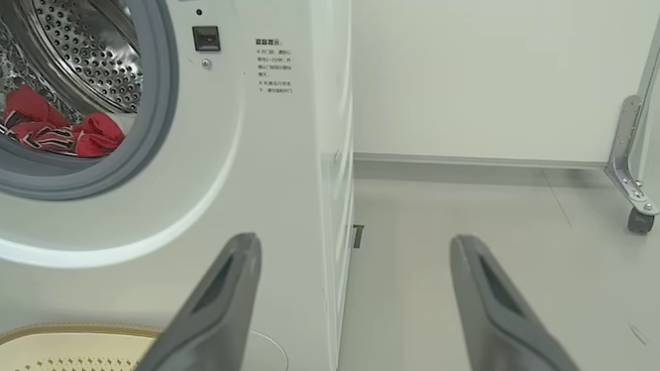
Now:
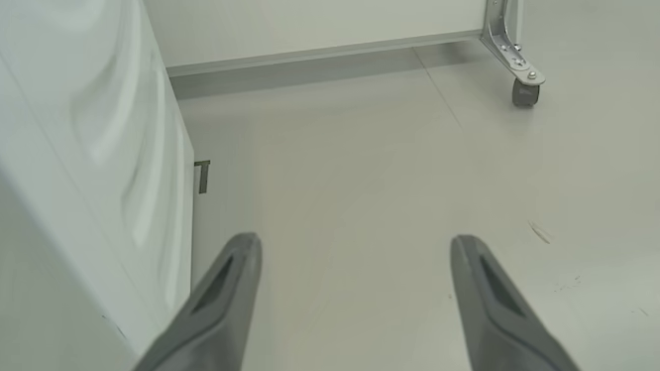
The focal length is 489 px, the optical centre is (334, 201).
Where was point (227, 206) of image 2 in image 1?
[374, 262]
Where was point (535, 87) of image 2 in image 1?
[650, 217]
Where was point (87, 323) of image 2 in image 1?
[310, 293]
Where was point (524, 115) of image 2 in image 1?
[638, 239]
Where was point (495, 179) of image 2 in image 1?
[604, 285]
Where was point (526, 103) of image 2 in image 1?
[640, 229]
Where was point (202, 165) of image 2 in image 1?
[358, 228]
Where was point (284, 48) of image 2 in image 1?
[435, 151]
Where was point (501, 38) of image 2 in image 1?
[624, 172]
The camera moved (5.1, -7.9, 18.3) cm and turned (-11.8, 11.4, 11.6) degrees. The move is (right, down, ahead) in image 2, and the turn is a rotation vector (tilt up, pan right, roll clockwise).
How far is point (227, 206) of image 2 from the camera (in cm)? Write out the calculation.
In image 1: (374, 262)
Lens distortion: small
Corrected for the turn = (374, 262) rotated by (11.8, -11.4, -11.6) degrees = (278, 162)
Shift in x = 278 - 227 = 51 px
Pixels from centre = 278 - 334 = -56 px
Depth = (focal length * move right - pixels from centre * move ahead) / shift = (489 * 5.1 - (-56) * 18.3) / 51 = (2493.9 - (-1024.8)) / 51 = 3518.7 / 51 = 69.0 cm
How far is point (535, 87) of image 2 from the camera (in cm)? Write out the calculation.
In image 1: (650, 217)
Lens distortion: small
Corrected for the turn = (650, 217) rotated by (11.8, -11.4, -11.6) degrees = (520, 69)
Shift in y = 69 - 87 = -18 px
Pixels from centre = 69 - 201 = -132 px
Depth = (focal length * move down - pixels from centre * move ahead) / shift = (489 * (-7.9) - (-132) * 18.3) / (-18) = (-3863.1 - (-2415.6)) / (-18) = -1447.5 / (-18) = 80.4 cm
